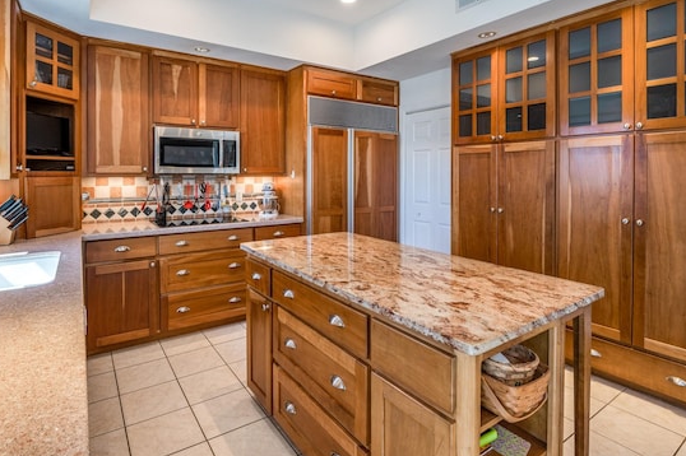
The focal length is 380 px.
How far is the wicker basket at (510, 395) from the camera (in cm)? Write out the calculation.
Edge pixels: (481, 393), (547, 393)
Physical span ~ 19.9 cm
Span in pixels = 547 - 481 = 66 px
Depth = focal length * physical span / span in pixels = 380 * 19.9 / 66 = 114.6 cm
